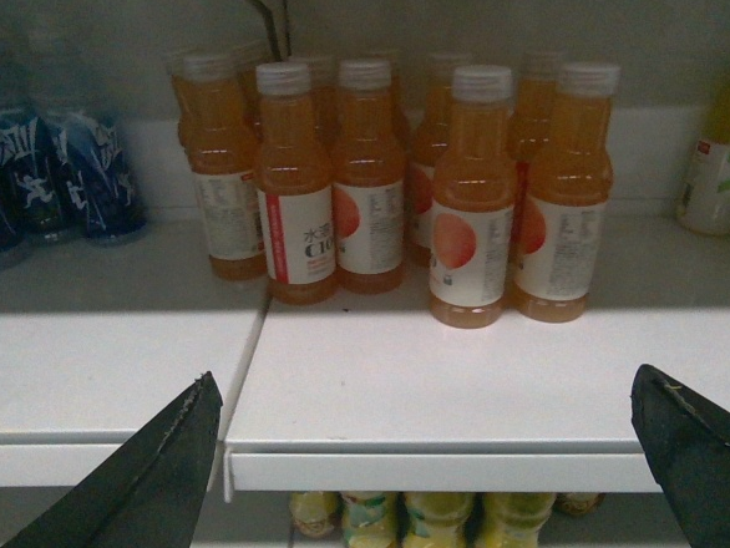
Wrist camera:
Estimate depth: pixel x=507, y=405.
Answer: Approx. 333 millimetres
Find the depth of pixel x=714, y=422.
Answer: Approx. 78 millimetres
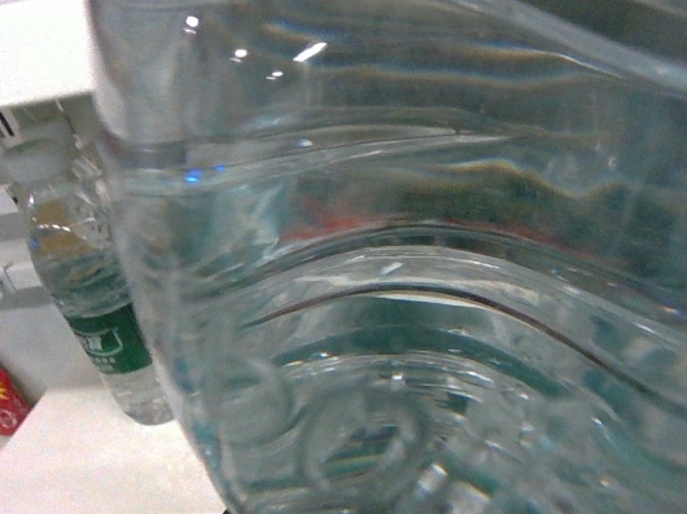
Estimate depth: pixel x=144, y=391.
Answer: Approx. 396 millimetres
Find the depth of pixel x=86, y=486.
Answer: Approx. 378 millimetres
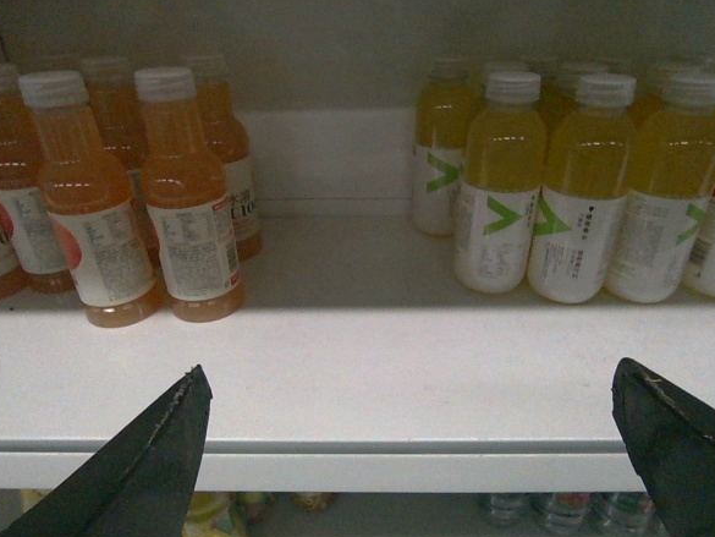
Estimate depth: pixel x=682, y=196.
Answer: Approx. 367 millimetres
Find the depth of pixel x=430, y=158.
Answer: Approx. 496 millimetres
